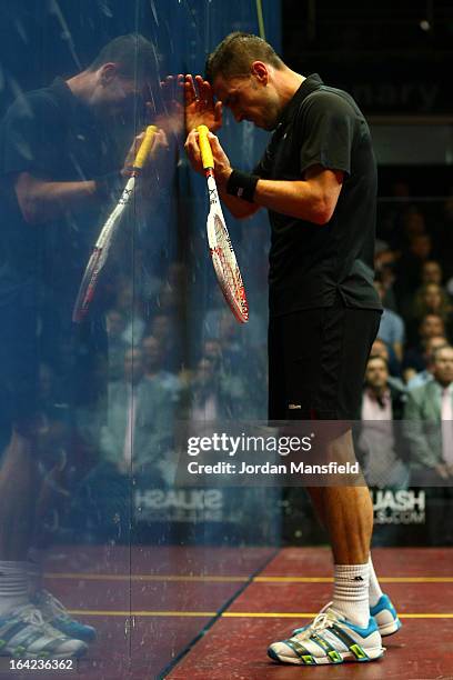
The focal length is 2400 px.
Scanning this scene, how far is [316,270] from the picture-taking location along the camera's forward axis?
17.2 ft

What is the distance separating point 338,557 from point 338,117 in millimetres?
954

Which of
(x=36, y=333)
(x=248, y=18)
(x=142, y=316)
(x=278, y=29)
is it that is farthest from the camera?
(x=278, y=29)

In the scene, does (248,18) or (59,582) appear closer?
(59,582)

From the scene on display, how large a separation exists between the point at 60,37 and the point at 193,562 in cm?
266

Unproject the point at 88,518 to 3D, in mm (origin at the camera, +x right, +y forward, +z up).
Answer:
(-212, 3680, -273)

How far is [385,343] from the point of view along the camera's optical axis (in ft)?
37.8

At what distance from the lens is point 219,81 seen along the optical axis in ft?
17.8

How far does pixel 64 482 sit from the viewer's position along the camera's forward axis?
350 centimetres

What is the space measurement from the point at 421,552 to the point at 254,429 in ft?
19.1

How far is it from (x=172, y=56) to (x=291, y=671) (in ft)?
4.24

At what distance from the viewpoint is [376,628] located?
5.21m

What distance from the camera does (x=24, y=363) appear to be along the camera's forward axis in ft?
10.5

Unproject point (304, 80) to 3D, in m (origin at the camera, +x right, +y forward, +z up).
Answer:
(0.18, 5.51, 0.60)

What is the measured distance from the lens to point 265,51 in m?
5.44

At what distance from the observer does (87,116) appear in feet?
11.8

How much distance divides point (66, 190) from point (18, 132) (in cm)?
33

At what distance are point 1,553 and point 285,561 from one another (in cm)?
678

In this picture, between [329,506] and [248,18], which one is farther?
[248,18]

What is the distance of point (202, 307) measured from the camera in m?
5.96

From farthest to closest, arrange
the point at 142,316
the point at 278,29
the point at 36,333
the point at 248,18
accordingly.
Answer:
the point at 278,29, the point at 248,18, the point at 142,316, the point at 36,333

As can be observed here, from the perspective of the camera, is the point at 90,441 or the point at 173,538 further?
the point at 173,538

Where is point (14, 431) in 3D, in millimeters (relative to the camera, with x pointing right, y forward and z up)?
(-279, 3164, -121)
